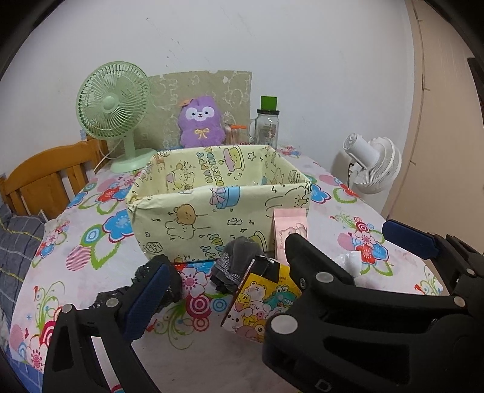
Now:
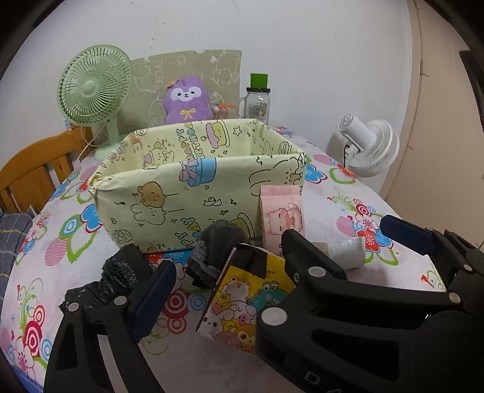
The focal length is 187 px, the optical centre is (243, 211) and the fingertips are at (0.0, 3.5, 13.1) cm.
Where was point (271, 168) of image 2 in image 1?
[283, 195]
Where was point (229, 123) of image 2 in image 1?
[244, 149]
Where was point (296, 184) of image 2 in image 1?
[303, 207]
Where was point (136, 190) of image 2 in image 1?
[172, 210]
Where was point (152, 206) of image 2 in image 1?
[184, 224]
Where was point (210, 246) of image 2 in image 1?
[232, 258]
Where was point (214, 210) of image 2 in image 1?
[235, 228]
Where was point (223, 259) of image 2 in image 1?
[243, 268]
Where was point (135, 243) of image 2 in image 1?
[165, 254]
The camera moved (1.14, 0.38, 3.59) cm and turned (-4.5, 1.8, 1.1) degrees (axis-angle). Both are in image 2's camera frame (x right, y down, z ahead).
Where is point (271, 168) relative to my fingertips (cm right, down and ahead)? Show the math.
Match in image 1: (283, 195)
Lens distortion: small
Without the rotation = (283, 195) rotated by (4.5, -1.8, -1.1) degrees = (277, 180)
Shift in y = 180 - 168 = 12 px
Pixels from centre = 180 - 211 = -31 px
Depth = (focal length * move down - pixels from centre * move ahead) / shift = (187 * 0.38 - (-31) * 3.59) / 12 = (71.06 - (-111.29)) / 12 = 182.35 / 12 = 15.2 cm
Right of the camera = (x - centre x) * depth / focal length = (271 - 243) * 15.2 / 187 = 2.3 cm
Down from the camera = (y - centre y) * depth / focal length = (168 - 211) * 15.2 / 187 = -3.5 cm
From the fingertips = (right, down, depth) - fingertips = (2.3, -3.5, 15.2) - (0.0, 3.5, 13.1) = (2.3, -7.0, 2.1) cm
If I closed now, would that point be between the fingertips? no
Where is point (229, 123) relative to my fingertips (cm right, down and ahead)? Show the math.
Match in image 1: (244, 149)
Lens distortion: small
Without the rotation = (244, 149) rotated by (4.5, -1.8, -1.1) degrees = (237, 132)
Shift in y = 132 - 123 = 9 px, too small to triangulate
Depth ≈ 25.7 cm
Right of the camera ≈ -2.2 cm
Down from the camera ≈ -13.1 cm
From the fingertips = (right, down, depth) - fingertips = (-2.2, -13.1, 25.7) - (0.0, 3.5, 13.1) = (-2.2, -16.6, 12.6) cm
If I closed now, would that point be between the fingertips? no
